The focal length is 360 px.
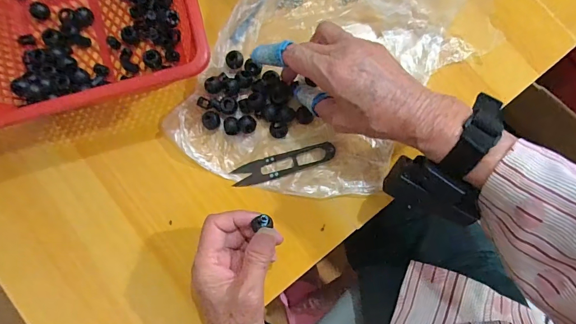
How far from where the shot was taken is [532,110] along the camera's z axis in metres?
0.652

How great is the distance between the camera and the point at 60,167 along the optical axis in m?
0.355

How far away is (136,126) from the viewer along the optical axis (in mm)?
360

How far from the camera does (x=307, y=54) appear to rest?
286 mm

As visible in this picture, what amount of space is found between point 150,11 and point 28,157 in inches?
7.35

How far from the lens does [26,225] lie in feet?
1.150

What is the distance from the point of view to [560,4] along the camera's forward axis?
37.1 centimetres

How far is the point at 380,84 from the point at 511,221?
5.31 inches

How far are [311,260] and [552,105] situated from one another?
555 mm

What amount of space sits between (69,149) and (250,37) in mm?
212

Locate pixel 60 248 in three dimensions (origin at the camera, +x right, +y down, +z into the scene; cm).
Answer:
(-22.0, 8.4, 34.9)

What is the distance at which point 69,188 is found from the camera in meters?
0.353

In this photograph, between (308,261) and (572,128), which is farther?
(572,128)

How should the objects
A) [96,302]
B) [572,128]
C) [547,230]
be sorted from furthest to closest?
[572,128], [96,302], [547,230]

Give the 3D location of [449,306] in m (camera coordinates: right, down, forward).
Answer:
(0.160, 0.144, 0.357)

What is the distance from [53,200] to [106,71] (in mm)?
137

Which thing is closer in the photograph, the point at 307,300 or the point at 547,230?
the point at 547,230

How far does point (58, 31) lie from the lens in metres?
0.363

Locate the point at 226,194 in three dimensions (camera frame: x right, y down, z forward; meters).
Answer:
(-0.060, 0.032, 0.352)

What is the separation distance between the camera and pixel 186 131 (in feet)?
1.162

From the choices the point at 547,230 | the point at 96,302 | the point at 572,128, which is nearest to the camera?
the point at 547,230

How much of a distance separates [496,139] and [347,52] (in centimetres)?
12.5

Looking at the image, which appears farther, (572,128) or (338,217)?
(572,128)
